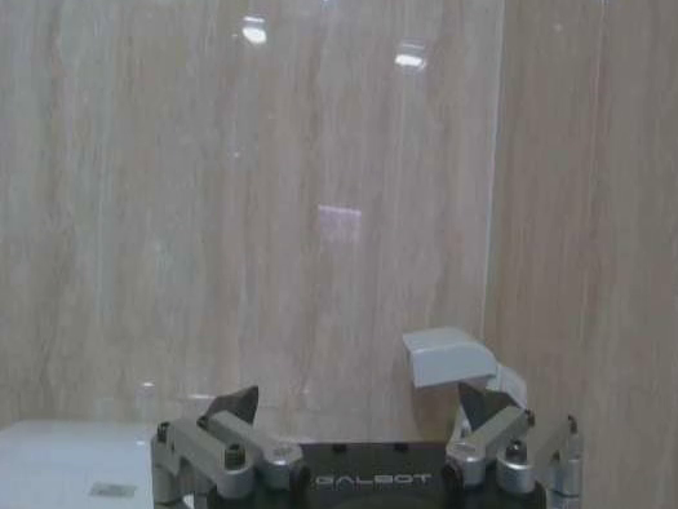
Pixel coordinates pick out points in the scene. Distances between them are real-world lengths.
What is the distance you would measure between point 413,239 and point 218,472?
1.784ft

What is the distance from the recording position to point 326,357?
24.97 inches

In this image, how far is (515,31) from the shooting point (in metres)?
0.62

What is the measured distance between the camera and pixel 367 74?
65.1 centimetres

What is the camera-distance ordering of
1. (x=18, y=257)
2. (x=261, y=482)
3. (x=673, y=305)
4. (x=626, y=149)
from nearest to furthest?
1. (x=261, y=482)
2. (x=673, y=305)
3. (x=626, y=149)
4. (x=18, y=257)

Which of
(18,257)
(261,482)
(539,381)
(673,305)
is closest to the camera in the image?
(261,482)

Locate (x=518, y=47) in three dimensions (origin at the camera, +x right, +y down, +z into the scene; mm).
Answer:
(261, -225, 611)

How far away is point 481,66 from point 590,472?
0.47 meters

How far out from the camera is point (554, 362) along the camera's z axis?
463 millimetres

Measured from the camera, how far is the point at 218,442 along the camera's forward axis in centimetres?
14.3

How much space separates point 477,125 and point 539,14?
0.14m

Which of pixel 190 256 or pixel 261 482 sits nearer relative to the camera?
pixel 261 482

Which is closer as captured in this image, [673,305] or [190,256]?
[673,305]

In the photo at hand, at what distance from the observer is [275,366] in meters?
0.63

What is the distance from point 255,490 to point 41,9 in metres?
0.73

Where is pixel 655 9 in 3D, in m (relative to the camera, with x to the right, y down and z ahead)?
(0.271, -0.157, 0.360)

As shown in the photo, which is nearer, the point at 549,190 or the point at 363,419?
the point at 549,190

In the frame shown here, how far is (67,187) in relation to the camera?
62.1 cm

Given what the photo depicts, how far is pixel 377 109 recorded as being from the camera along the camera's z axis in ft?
2.13

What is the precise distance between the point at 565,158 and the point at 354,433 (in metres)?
0.40

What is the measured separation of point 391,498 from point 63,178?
26.16 inches

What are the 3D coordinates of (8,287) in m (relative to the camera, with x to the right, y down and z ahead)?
(-0.479, 0.036, 0.614)

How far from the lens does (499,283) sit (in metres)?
0.61
